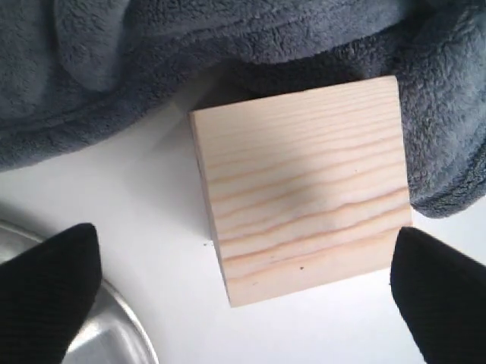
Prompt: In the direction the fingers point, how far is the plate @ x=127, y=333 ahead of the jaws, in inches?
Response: 2.7 inches

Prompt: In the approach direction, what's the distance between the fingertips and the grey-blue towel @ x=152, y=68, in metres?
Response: 0.084 metres

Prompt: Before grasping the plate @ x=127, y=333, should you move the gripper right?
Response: No

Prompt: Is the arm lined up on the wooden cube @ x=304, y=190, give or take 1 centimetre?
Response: No

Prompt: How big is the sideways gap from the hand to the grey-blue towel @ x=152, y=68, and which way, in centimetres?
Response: 4.3 centimetres to the left

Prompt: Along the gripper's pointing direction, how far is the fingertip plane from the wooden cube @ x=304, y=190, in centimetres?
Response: 2.8 centimetres

